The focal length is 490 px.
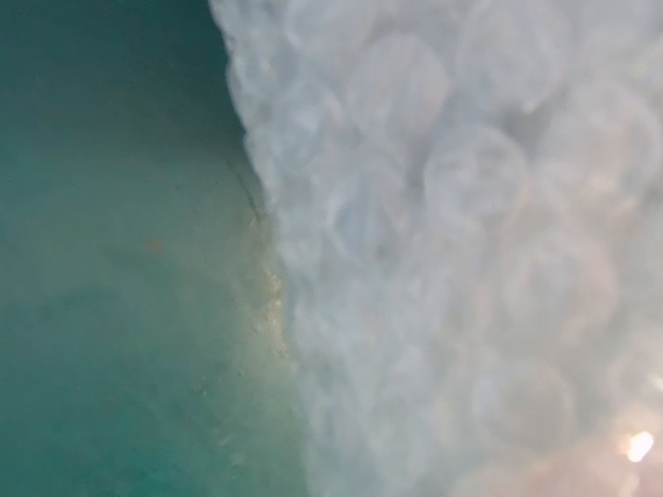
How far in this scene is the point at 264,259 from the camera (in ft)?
0.470

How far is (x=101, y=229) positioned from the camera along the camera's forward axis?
0.142m

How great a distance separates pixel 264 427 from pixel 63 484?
7.3 centimetres

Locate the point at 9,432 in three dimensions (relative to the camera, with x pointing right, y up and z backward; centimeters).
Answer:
(-10.2, -5.4, -17.9)

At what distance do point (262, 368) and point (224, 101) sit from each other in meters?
0.080

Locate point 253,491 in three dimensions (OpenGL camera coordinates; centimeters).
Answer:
(-2.6, -8.1, -19.0)

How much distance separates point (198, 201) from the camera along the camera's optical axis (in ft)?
0.448

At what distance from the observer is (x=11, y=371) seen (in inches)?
6.56

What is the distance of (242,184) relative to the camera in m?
0.133

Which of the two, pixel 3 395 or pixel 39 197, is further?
pixel 3 395

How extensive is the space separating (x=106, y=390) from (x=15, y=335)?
0.030m

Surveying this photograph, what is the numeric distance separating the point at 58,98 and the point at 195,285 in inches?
2.24

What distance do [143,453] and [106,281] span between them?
0.064 meters

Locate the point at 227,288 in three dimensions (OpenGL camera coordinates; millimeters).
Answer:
(-29, -10, -149)

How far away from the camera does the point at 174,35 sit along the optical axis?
0.383 feet

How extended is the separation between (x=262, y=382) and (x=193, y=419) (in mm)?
28

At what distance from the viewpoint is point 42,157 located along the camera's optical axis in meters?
0.133

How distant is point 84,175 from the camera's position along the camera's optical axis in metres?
0.135

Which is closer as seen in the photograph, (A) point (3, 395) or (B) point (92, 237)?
(B) point (92, 237)

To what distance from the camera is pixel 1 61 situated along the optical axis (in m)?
0.122
